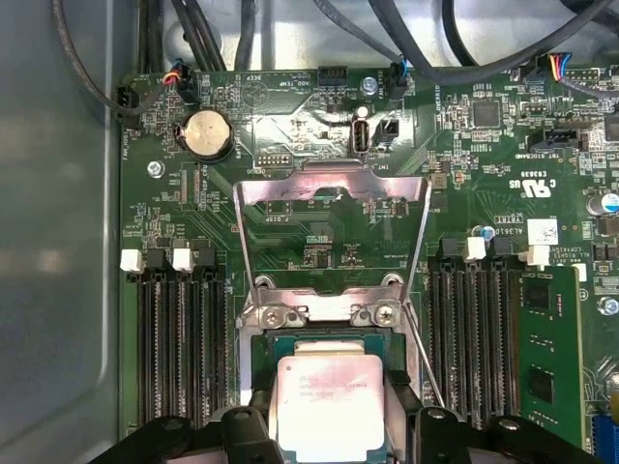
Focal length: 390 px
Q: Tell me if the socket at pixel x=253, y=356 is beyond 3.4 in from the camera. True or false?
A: true
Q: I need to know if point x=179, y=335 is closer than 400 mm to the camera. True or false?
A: true
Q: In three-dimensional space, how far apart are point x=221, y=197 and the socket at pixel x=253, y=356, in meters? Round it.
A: About 0.07 m.
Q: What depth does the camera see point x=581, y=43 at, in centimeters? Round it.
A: I'd estimate 18 cm.
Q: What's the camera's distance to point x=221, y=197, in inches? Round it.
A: The camera is 7 in from point x=221, y=197.
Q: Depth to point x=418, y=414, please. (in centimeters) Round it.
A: 11 cm, roughly.
